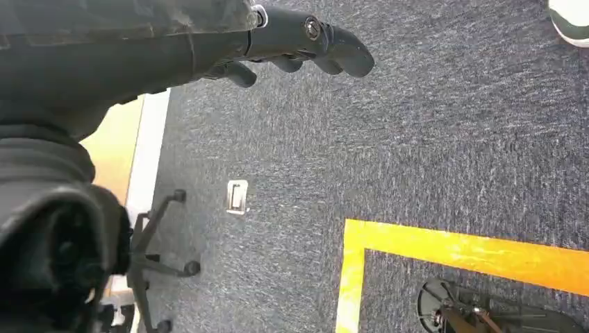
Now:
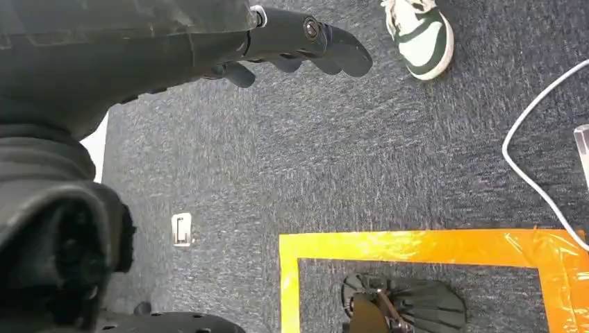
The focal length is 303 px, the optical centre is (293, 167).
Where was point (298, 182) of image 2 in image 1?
[375, 163]
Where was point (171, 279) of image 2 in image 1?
[221, 244]
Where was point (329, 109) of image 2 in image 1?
[427, 80]
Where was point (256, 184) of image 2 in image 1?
[324, 159]
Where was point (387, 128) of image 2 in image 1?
[509, 110]
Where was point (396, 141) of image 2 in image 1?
[519, 127]
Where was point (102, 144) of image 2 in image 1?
[165, 101]
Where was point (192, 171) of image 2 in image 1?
[253, 137]
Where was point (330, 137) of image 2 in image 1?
[424, 114]
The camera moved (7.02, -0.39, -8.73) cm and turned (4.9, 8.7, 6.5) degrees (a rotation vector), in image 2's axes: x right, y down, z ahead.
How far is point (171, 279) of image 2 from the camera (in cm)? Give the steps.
In image 1: (221, 244)
Lens distortion: small
With the camera's turn undone = (221, 244) rotated by (-4.9, -8.7, -6.5) degrees = (179, 288)
Shift in y = 288 - 279 = 9 px, too small to triangulate
Depth ≈ 114.6 cm
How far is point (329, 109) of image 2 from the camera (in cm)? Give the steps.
In image 1: (427, 80)
Lens distortion: small
With the camera's turn undone = (427, 80) rotated by (-4.9, -8.7, -6.5) degrees = (365, 100)
Shift in x = 365 - 329 = 36 px
Pixels from centre = 365 - 293 = 72 px
Depth = (focal length · move right - pixels from centre · move ahead) / shift = (303 · 7.02 - 72 · (-8.73)) / 36 = (2127.06 - (-628.56)) / 36 = 2755.62 / 36 = 76.5 cm
